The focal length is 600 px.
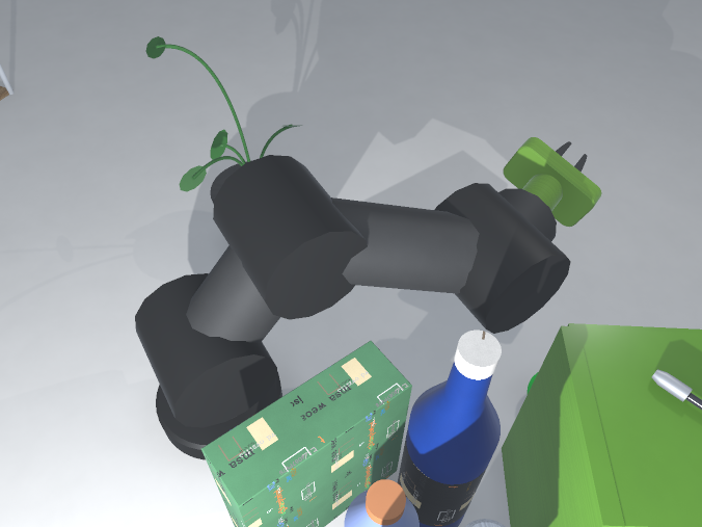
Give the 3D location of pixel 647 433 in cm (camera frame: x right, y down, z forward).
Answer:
(21.8, 12.5, 42.9)

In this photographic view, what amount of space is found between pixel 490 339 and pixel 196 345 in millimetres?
282

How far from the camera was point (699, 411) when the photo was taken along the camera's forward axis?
44.2cm

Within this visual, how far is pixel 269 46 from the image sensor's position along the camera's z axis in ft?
4.053

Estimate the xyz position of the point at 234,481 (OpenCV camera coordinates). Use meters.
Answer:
(-0.089, 0.166, 0.457)

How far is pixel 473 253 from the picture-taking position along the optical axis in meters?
0.565

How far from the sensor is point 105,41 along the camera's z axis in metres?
1.235

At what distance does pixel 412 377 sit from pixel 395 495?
29.3cm

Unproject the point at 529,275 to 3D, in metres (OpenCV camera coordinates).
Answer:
(0.166, 0.012, 0.550)

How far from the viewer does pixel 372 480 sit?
0.620 metres

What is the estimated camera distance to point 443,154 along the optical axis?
1018 millimetres

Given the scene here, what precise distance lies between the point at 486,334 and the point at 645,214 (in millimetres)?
646

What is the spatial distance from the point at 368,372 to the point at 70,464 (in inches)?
14.61

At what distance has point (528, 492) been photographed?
561mm

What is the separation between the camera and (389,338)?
772 millimetres

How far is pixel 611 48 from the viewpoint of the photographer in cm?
125.9
